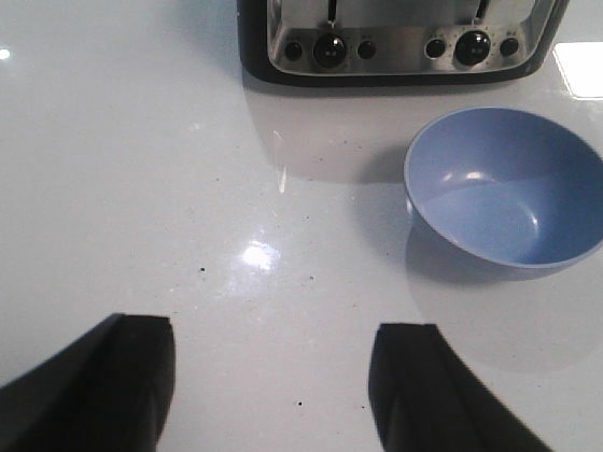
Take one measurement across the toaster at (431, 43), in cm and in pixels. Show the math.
Physical size ≈ 25.5 cm
Edges: (239, 43), (550, 43)
Size in pixels = 550 - 239 = 311 px
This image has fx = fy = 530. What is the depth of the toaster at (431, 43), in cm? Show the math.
Depth = focal length × physical size / size in pixels = 530 × 25.5 / 311 = 43.5 cm
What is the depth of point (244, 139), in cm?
45.1
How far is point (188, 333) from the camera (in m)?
0.355
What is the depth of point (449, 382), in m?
0.092
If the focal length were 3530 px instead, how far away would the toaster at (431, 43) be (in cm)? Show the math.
Depth = focal length × physical size / size in pixels = 3530 × 25.5 / 311 = 289.4 cm
